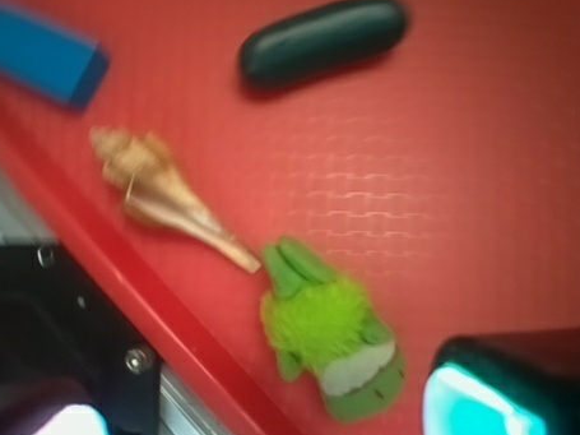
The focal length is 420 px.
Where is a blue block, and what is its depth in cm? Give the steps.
Position in the image: (51, 59)
Edge pixels: (26, 84), (54, 24)
Size in pixels = √((54 − 26)² + (84 − 24)²) = 66 px
Physical size ≈ 2.9 cm
Depth = focal length × physical size / size in pixels = 420 × 2.9 / 66 = 18.5 cm
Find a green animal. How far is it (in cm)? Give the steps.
Position in the image: (324, 327)
Edge pixels: (267, 246), (375, 413)
Size in pixels = √((375 − 267)² + (413 − 246)²) = 199 px
Physical size ≈ 6.8 cm
Depth = focal length × physical size / size in pixels = 420 × 6.8 / 199 = 14.4 cm
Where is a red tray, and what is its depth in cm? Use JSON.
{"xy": [491, 172], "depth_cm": 18.2}
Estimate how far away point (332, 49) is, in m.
0.170
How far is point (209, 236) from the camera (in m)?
0.167
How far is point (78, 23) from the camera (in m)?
0.191
